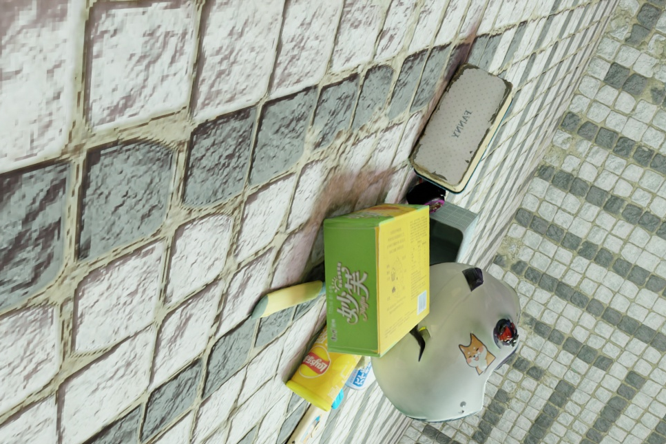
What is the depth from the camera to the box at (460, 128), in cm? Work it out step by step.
Opposite edges: (491, 73), (432, 182)
Actual size across the line of sight ≈ 17.7 cm
Apparent size = sqrt((491 - 432)^2 + (182 - 73)^2) = 124 px
Focal length ≈ 630 px
Depth = focal length * actual size / apparent size = 630 * 17.7 / 124 = 89.9 cm
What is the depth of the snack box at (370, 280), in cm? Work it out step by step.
Opposite edges: (376, 205), (376, 357)
Actual size across the line of sight ≈ 19.0 cm
Apparent size = 357 - 205 = 152 px
Depth = focal length * actual size / apparent size = 630 * 19.0 / 152 = 78.8 cm
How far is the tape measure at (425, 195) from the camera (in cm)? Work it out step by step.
Opposite edges: (410, 190), (444, 204)
Actual size across the line of sight ≈ 5.6 cm
Apparent size = sqrt((444 - 410)^2 + (204 - 190)^2) = 37 px
Depth = focal length * actual size / apparent size = 630 * 5.6 / 37 = 95.4 cm
